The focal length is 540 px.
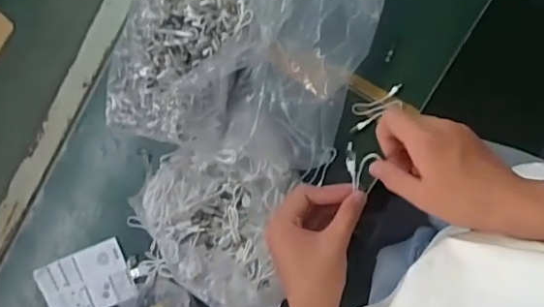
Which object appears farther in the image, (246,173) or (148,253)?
(148,253)

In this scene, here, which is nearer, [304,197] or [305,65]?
[304,197]

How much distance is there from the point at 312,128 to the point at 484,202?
1.085 ft

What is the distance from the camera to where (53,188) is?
2.595ft

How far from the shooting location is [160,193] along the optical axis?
698 millimetres

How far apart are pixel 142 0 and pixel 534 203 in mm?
489

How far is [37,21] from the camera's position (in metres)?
0.80

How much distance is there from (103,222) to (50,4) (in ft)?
1.03

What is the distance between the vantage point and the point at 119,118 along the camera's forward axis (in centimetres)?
67.2

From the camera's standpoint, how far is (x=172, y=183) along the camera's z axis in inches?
27.15

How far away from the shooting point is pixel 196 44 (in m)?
0.67

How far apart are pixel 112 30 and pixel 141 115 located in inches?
6.37

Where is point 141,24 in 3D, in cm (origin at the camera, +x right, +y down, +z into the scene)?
(-15.1, -15.1, 65.7)

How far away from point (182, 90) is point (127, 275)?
0.29m

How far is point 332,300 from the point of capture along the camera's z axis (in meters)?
0.46

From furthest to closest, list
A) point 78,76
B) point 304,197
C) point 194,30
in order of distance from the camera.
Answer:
point 78,76
point 194,30
point 304,197

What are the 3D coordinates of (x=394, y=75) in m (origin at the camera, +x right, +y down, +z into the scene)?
(0.159, -0.102, 0.699)

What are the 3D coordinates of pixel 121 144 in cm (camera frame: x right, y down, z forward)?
(-20.7, -1.2, 77.5)

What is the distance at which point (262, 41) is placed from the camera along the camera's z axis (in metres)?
0.64

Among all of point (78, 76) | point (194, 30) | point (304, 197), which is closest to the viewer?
point (304, 197)

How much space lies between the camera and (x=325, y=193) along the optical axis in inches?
19.65

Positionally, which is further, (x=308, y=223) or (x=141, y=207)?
(x=141, y=207)

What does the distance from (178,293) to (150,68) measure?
0.30 metres
